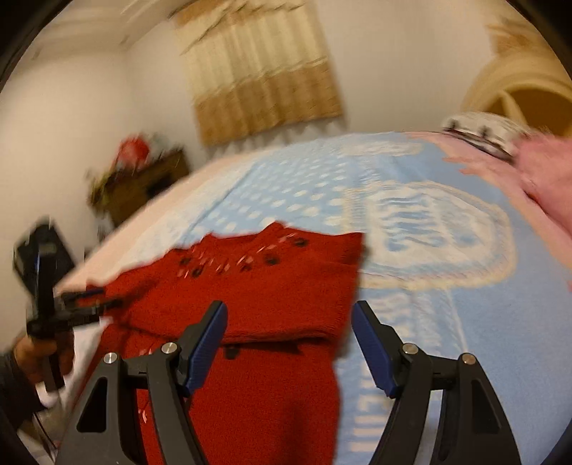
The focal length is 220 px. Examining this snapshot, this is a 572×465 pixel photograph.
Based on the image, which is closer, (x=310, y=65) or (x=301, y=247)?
(x=301, y=247)

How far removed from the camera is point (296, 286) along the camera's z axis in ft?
0.794

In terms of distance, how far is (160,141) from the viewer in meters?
2.267

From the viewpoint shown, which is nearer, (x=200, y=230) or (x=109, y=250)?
(x=200, y=230)

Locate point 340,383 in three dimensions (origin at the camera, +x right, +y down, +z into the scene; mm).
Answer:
(42, 113, 154)

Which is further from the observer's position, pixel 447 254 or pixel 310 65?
pixel 310 65

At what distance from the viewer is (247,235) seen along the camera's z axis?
15.47 inches

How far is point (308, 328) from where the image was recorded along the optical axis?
18.7 centimetres

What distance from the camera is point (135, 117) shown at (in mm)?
2011

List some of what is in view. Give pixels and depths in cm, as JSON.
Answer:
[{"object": "sweater", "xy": [272, 286], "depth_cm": 25.7}]

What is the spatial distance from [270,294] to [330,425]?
0.508 ft

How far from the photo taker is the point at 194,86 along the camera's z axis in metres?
1.815

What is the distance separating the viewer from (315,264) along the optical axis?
0.262 meters

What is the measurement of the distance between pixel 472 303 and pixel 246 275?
0.936 ft

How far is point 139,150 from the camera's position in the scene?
6.498 feet

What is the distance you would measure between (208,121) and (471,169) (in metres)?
2.437

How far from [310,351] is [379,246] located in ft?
0.613

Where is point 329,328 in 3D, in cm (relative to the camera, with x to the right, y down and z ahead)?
(3.5, 7.2, 18.2)
